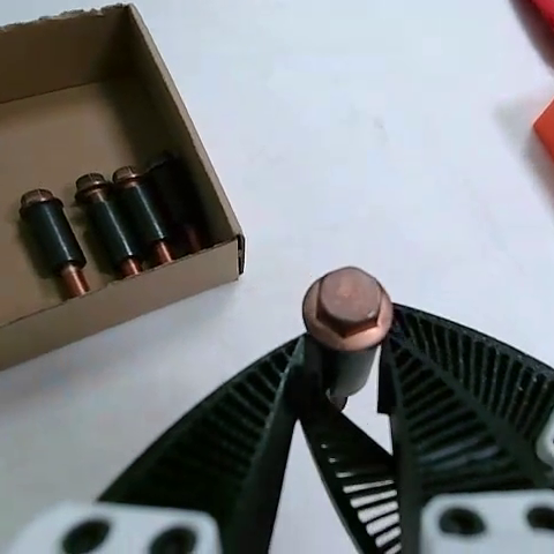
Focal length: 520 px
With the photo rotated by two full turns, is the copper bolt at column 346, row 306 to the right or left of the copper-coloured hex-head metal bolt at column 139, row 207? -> Right.
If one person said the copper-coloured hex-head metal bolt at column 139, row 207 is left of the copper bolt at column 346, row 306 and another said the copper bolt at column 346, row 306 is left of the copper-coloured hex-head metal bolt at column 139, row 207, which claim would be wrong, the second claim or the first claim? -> The second claim.
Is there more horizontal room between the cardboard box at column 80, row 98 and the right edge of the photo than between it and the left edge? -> Yes.
